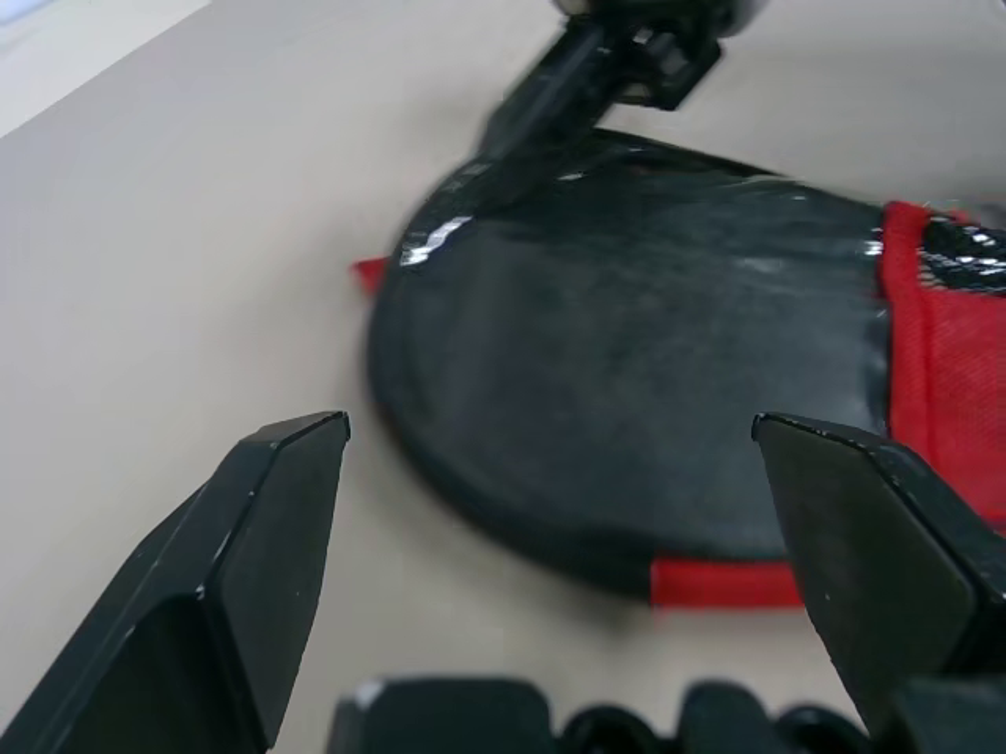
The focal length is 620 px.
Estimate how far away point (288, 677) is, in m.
0.074
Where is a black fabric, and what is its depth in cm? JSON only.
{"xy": [585, 336], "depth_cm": 19.5}
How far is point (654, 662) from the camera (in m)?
0.136
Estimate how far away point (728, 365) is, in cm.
18.2
